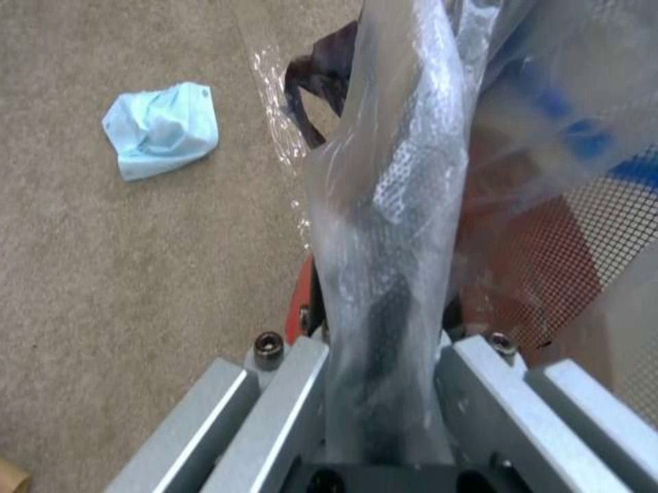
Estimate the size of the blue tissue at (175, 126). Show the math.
Real size ≈ 12.2 cm
Edges: (109, 141), (216, 118)
Size in the image = √((216 - 109)² + (141 - 118)²) = 109 px
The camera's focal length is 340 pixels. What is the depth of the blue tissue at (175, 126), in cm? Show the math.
Distance = focal length × real size / size in the image = 340 × 12.2 / 109 = 38.1 cm
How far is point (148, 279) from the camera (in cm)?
35.8
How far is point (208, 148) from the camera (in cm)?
39.1
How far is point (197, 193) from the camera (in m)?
0.39
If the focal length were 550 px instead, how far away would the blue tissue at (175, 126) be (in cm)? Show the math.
Distance = focal length × real size / size in the image = 550 × 12.2 / 109 = 61.6 cm
